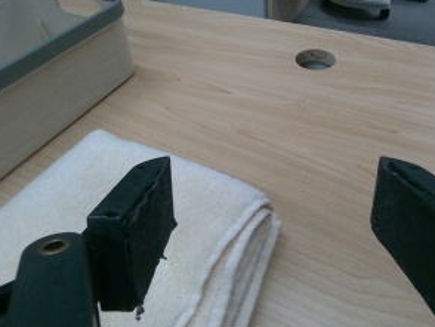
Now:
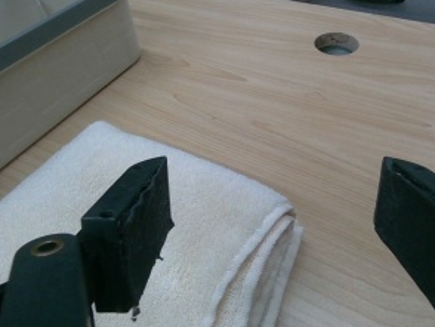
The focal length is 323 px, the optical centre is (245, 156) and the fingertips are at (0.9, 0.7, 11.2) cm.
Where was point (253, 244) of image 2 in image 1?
[234, 232]
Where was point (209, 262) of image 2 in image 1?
[196, 248]
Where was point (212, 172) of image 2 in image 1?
[199, 172]
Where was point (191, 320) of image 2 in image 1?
[181, 297]
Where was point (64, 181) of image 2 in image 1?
[68, 181]
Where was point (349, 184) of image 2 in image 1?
[325, 184]
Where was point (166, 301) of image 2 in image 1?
[159, 282]
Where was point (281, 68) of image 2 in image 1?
[265, 82]
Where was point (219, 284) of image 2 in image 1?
[205, 266]
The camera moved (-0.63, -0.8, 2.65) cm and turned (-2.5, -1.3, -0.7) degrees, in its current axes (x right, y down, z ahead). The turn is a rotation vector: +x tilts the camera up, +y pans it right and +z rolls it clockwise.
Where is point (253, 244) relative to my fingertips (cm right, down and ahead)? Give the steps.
In image 1: (234, 232)
Lens distortion: small
Corrected for the turn = (234, 232) rotated by (2.5, 1.3, 0.7) degrees = (241, 217)
Parallax in y = 217 - 244 = -27 px
Pixels from centre = 217 - 156 = 61 px
Depth = (focal length * move down - pixels from centre * move ahead) / parallax = (323 * (-0.8) - 61 * 2.65) / (-27) = (-258.4 - 161.65) / (-27) = -420.05 / (-27) = 15.6 cm
Right of the camera = (x - centre x) * depth / focal length = (253 - 245) * 15.6 / 323 = 0.4 cm
Down from the camera = (y - centre y) * depth / focal length = (244 - 156) * 15.6 / 323 = 4.3 cm
From the fingertips = (right, down, depth) - fingertips = (0.4, 4.3, 15.6) - (0.9, 0.7, 11.2) = (-0.5, 3.6, 4.4) cm
Between the fingers? no
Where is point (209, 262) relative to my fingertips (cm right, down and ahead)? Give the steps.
In image 1: (196, 248)
Lens distortion: small
Corrected for the turn = (196, 248) rotated by (2.5, 1.3, 0.7) degrees = (203, 232)
Parallax in y = 232 - 262 = -30 px
Pixels from centre = 232 - 156 = 76 px
Depth = (focal length * move down - pixels from centre * move ahead) / parallax = (323 * (-0.8) - 76 * 2.65) / (-30) = (-258.4 - 201.4) / (-30) = -459.8 / (-30) = 15.3 cm
Right of the camera = (x - centre x) * depth / focal length = (209 - 245) * 15.3 / 323 = -1.7 cm
Down from the camera = (y - centre y) * depth / focal length = (262 - 156) * 15.3 / 323 = 5.0 cm
From the fingertips = (right, down, depth) - fingertips = (-1.7, 5.0, 15.3) - (0.9, 0.7, 11.2) = (-2.6, 4.3, 4.1) cm
Between the fingers? no
